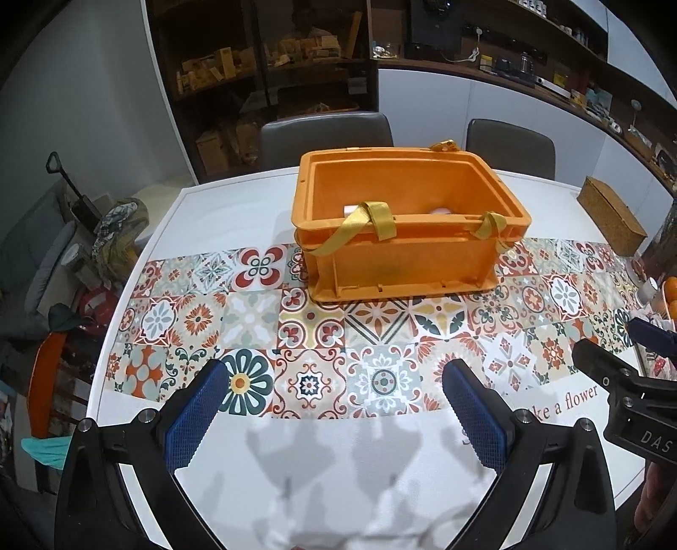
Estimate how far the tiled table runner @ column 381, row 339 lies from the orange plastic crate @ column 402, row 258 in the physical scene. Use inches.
4 in
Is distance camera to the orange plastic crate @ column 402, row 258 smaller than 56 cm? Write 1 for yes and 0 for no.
1
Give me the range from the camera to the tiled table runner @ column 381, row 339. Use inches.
13 in
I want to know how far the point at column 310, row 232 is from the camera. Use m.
0.26 m
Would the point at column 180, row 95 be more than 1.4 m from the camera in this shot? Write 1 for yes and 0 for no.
0
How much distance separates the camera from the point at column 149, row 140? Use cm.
106 cm
